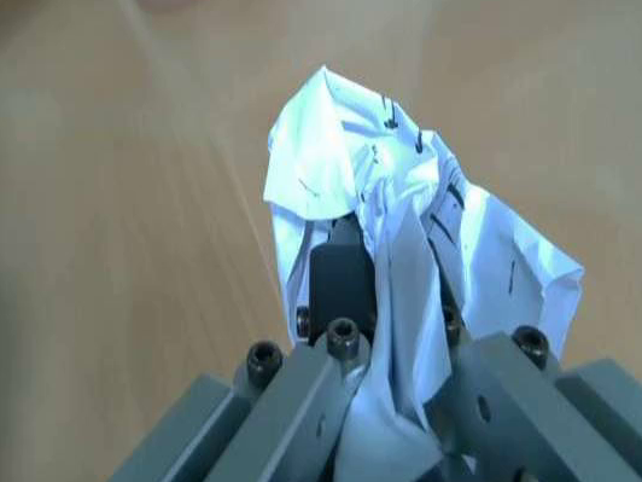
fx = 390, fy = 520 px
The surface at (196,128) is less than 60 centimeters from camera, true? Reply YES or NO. YES
